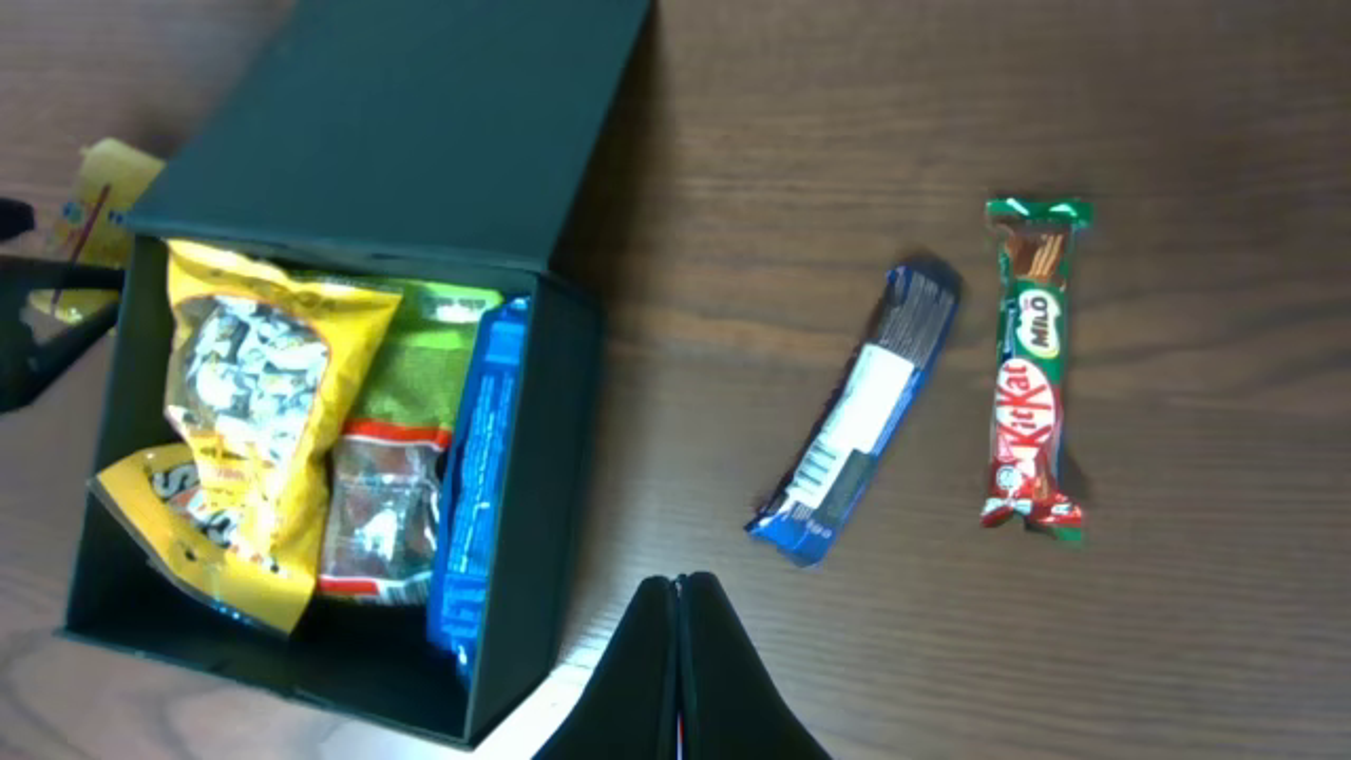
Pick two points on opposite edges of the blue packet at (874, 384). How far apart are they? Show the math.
Actual size ≈ 14.6 cm
Edges: (781, 552), (942, 265)
Size in pixels = √((942 − 781)² + (552 − 265)²) = 329 px
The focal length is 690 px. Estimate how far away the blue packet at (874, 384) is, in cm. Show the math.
Depth = focal length × actual size / size in pixels = 690 × 14.6 / 329 = 30.6 cm
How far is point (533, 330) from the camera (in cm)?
26.3
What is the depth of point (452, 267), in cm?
27.3
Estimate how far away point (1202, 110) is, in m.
0.289
